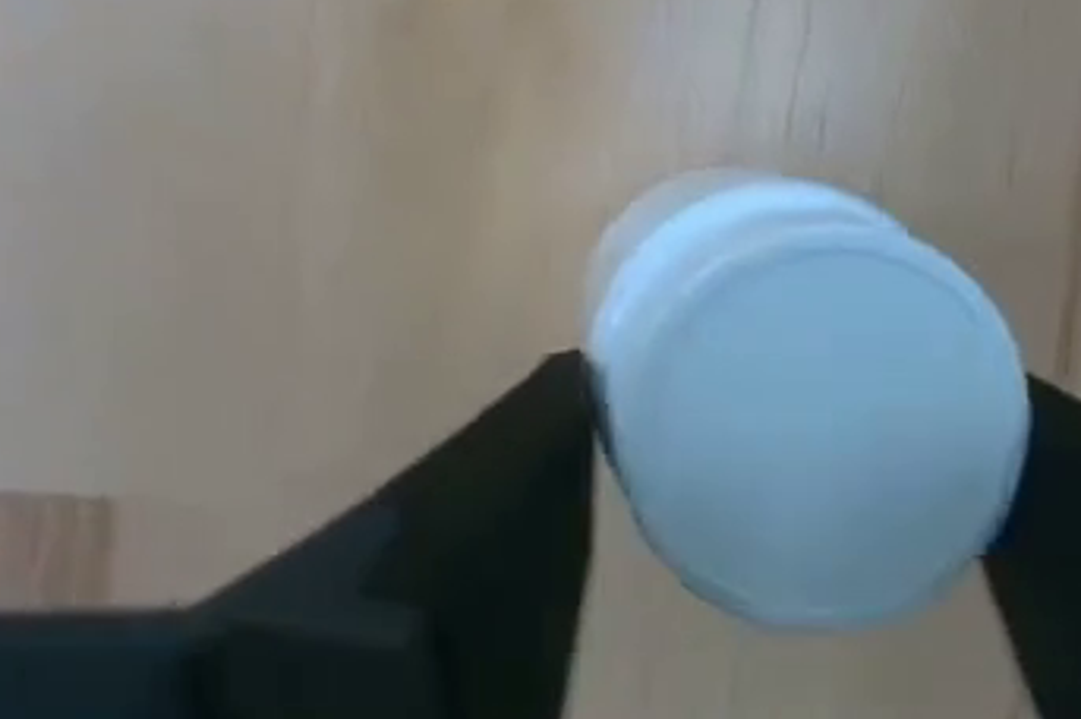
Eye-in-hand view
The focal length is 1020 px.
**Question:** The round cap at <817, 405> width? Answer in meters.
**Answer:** 0.035 m

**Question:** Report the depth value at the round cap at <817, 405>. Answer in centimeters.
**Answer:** 8.7 cm

